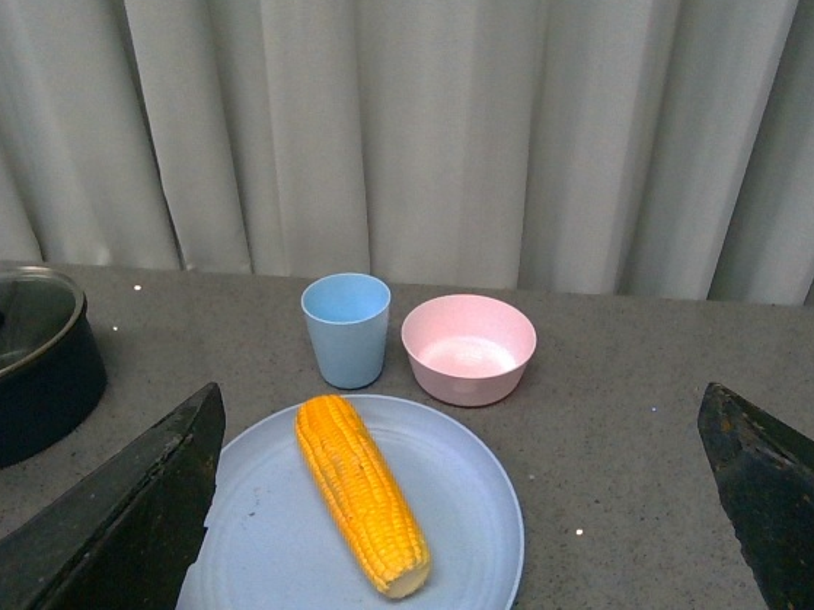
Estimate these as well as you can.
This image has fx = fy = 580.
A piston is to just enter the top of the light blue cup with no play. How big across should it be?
About 7.0 cm
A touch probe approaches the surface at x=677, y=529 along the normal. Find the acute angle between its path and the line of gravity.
About 0°
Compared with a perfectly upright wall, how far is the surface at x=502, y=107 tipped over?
About 0°
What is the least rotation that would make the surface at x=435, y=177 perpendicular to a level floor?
About 1°
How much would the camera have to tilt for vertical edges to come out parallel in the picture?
About 34°
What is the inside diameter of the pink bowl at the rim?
About 11.1 cm
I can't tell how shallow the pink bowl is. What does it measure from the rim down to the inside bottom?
About 4.1 cm
